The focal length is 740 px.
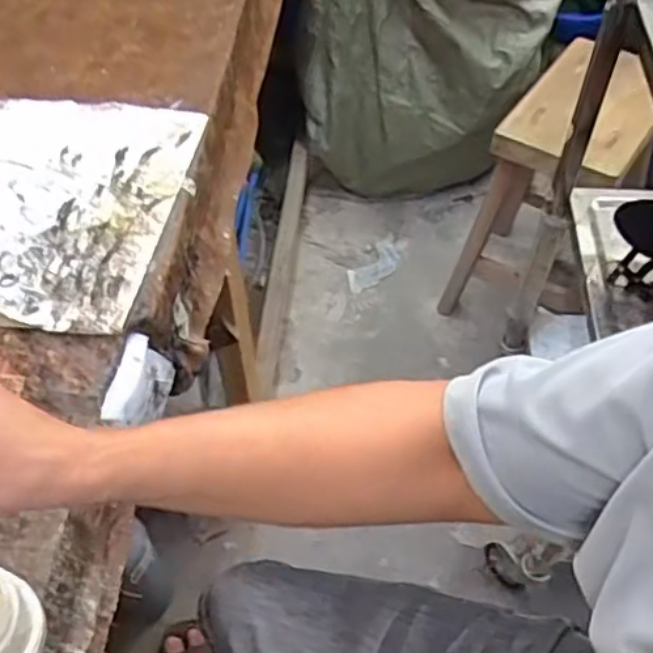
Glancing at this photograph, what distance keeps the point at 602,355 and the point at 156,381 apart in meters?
0.382

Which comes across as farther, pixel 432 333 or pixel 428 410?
pixel 432 333

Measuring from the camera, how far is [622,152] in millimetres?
1147

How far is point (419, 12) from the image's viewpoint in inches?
54.24

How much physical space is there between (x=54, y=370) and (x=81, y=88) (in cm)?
37.8

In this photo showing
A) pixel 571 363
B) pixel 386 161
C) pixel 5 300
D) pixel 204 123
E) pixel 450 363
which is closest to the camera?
pixel 571 363

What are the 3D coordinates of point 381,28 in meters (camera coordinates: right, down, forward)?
(0.103, -0.555, 1.436)

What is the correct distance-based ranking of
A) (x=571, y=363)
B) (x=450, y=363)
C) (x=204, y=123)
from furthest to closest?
(x=450, y=363)
(x=204, y=123)
(x=571, y=363)

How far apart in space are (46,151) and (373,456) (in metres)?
0.505

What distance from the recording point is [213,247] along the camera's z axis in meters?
0.761

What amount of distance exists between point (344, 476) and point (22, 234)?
1.371 ft

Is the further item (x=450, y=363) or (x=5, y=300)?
(x=450, y=363)

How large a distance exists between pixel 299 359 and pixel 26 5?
74.4cm

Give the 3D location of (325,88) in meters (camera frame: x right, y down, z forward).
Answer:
(-0.003, -0.468, 1.510)

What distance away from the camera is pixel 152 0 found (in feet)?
3.046

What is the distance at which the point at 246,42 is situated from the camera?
93.9 cm

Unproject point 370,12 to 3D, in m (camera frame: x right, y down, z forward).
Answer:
(0.083, -0.578, 1.424)

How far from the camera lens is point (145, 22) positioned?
87.8 cm

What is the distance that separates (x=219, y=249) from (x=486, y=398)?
43.9cm

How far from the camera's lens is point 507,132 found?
3.656ft

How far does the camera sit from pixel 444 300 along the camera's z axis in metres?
1.452

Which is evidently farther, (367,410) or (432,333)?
(432,333)

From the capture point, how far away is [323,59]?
58.33 inches
